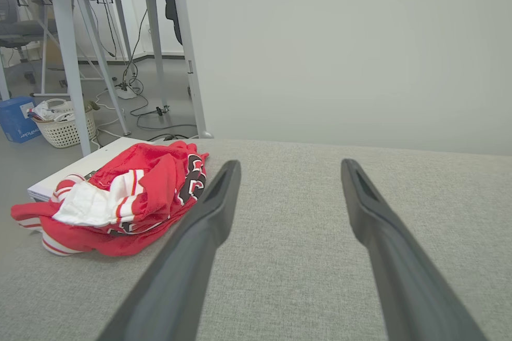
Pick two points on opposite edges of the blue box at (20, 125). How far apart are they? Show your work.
Actual size ≈ 21.7 cm
Edge pixels: (11, 98), (26, 141)
Size in pixels = sqrt((26 - 11)^2 + (141 - 98)^2) = 46 px
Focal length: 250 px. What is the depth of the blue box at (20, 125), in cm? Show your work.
Distance from the camera = focal length * actual size / size in pixels = 250 * 21.7 / 46 = 117.9 cm
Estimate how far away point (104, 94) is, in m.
1.881
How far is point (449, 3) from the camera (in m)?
0.503
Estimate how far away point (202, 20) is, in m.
0.607
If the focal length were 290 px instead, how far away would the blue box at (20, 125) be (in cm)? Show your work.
Distance from the camera = focal length * actual size / size in pixels = 290 * 21.7 / 46 = 136.8 cm
